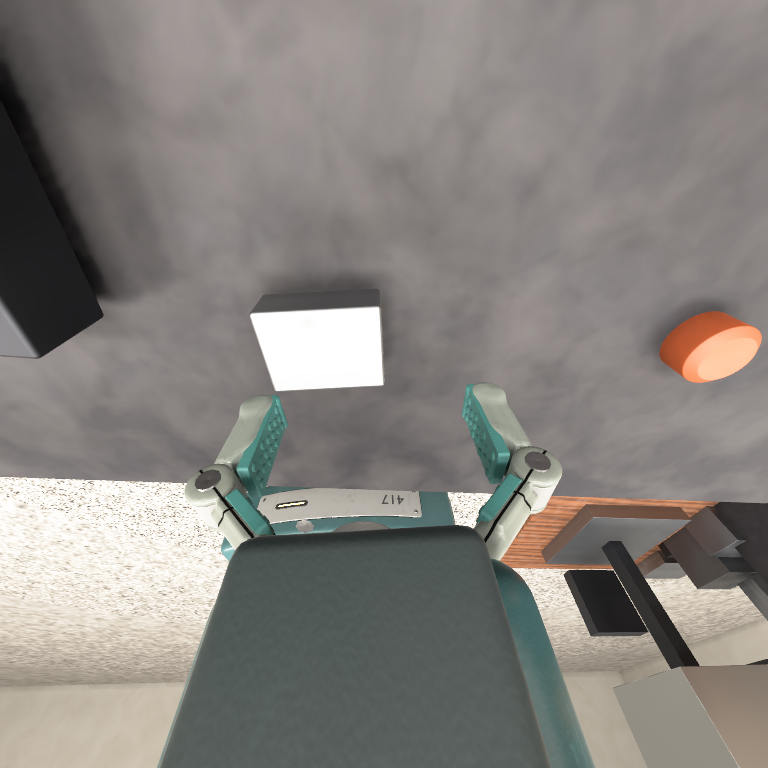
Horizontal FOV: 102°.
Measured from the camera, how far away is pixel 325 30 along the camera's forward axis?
10.5cm

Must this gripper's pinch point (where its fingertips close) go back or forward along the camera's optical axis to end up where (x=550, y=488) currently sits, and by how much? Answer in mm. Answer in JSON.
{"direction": "back", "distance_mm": 38}

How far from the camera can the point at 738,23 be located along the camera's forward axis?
0.107 meters

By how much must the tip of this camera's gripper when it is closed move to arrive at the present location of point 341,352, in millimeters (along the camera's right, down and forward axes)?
(-18, -24, 36)

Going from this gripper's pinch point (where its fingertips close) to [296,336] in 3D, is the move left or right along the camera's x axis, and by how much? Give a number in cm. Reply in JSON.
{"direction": "left", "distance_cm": 3.9}

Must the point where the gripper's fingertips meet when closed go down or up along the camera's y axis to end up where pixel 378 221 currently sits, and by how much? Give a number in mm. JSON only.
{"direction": "up", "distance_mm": 82}

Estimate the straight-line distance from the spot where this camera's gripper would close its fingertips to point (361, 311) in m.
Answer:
0.048

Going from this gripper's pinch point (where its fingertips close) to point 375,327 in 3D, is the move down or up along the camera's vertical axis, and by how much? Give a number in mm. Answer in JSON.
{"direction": "up", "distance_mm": 35}

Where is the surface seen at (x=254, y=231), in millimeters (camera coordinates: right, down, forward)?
(-60, -71, 142)

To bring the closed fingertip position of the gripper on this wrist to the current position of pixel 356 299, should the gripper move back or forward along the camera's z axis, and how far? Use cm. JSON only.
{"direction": "forward", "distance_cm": 2.9}

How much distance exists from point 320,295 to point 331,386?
0.048 meters

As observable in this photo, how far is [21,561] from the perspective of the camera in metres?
2.138

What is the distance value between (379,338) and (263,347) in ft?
0.190

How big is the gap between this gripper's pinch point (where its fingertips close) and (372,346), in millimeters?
44

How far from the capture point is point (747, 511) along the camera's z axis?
165.3 cm

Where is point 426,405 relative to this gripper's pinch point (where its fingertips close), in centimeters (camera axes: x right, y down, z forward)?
(3.4, 0.7, 9.4)

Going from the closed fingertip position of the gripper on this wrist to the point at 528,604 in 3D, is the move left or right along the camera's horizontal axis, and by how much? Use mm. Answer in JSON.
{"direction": "right", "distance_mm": 28}

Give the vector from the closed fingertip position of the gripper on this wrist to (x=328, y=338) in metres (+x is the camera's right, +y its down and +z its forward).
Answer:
(-0.023, -0.030, 0.031)

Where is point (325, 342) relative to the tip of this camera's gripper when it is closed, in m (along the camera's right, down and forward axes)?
(-0.025, -0.028, 0.032)

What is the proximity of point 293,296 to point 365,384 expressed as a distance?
0.193 ft
